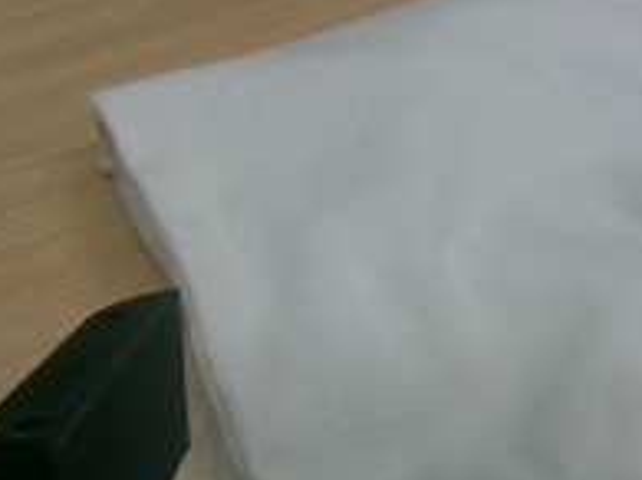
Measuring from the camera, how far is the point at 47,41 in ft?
0.836

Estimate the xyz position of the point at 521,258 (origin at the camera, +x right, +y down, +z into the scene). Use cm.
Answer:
(4.5, 0.4, 15.7)

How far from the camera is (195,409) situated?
0.476ft

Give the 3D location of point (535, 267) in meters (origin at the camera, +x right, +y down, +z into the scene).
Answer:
(0.047, 0.006, 0.155)

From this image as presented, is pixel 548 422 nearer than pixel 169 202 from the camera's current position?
Yes

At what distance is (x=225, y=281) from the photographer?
151 millimetres

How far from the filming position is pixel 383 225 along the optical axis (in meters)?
0.162

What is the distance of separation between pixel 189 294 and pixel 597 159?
4.19 inches

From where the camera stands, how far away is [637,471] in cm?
11.0

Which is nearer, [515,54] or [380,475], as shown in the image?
[380,475]

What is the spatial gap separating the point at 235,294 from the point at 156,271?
38mm

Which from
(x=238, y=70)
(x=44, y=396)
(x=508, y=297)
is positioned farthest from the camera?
(x=238, y=70)

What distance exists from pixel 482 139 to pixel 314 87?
4.7 centimetres

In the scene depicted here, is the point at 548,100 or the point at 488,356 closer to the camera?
the point at 488,356

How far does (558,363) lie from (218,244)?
3.01 inches

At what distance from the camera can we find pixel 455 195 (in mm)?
168

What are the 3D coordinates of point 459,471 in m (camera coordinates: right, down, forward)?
(0.025, 0.043, 0.127)

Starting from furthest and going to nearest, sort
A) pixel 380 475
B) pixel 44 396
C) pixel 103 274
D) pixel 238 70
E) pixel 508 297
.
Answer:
pixel 238 70 → pixel 103 274 → pixel 508 297 → pixel 380 475 → pixel 44 396

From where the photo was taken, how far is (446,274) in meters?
0.154

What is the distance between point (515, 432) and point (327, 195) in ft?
0.227

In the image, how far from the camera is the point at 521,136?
7.14 inches

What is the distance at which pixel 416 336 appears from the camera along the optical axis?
0.472 feet

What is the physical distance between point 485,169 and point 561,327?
0.152 feet
